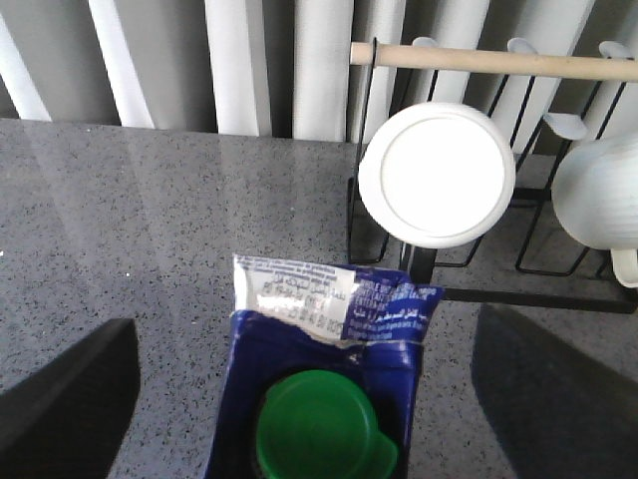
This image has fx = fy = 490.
Q1. Distance, pixel (163,373) to pixel (385,111) in cm?
A1. 32 centimeters

Q2. What is the true 3D distance from pixel (28,59) to pixel (150,95) in cm?
A2. 12 centimeters

Q3. Now determine: pixel (163,373) or pixel (28,59), which is farther from the camera?
A3. pixel (28,59)

Q4. please estimate depth for pixel (572,174)
Measure in cm.
A4. 34 centimeters

Q5. Check which of pixel (18,344) and pixel (385,111) is farther from the camera.
A5. pixel (385,111)

Q6. i need the depth for pixel (241,159)
Measure in cm.
A6. 50 centimeters

Q7. Camera-to-pixel (150,95) range in cm?
A7. 50 centimeters

